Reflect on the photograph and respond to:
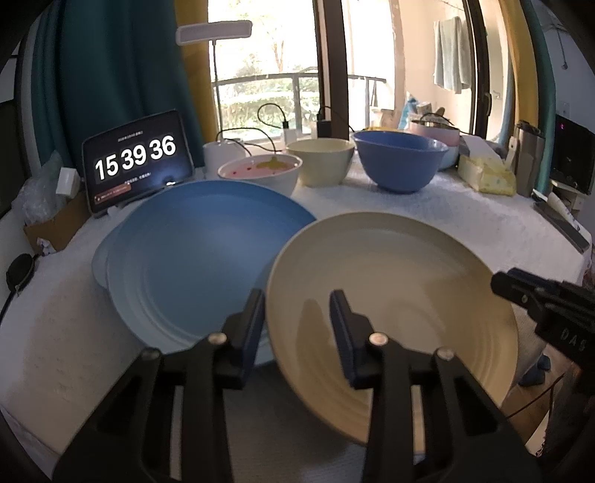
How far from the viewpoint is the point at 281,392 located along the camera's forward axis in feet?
0.38

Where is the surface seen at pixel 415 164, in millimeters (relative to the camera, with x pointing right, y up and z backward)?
(165, 105, -271)

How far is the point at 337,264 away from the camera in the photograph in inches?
6.87

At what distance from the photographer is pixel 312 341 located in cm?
12.2

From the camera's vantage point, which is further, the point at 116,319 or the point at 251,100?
the point at 251,100

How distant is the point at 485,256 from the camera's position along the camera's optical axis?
19.5 centimetres

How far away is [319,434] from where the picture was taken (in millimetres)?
93

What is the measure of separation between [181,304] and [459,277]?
228 millimetres

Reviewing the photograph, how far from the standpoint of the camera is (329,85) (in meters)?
0.54

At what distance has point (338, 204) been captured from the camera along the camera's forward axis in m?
0.31

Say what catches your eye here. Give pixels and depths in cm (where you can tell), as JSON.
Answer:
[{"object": "white patterned bowl", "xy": [260, 173]}, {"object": "cream plate", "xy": [391, 297], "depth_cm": 16.4}, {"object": "white textured tablecloth", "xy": [465, 223], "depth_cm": 25.2}, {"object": "blue plate", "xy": [201, 260], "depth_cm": 17.9}, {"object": "cream bowl", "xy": [322, 160], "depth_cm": 32.5}, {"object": "deep blue bowl", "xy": [400, 158], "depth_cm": 27.1}]

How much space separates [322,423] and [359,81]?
2520mm

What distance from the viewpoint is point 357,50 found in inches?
64.04

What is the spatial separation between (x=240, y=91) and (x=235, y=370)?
6.850 feet

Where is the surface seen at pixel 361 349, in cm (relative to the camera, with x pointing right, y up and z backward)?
(2.5, -4.1, -7.5)

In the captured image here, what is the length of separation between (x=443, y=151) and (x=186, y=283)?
0.35 metres

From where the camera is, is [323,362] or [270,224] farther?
[270,224]

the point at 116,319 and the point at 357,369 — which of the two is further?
the point at 116,319
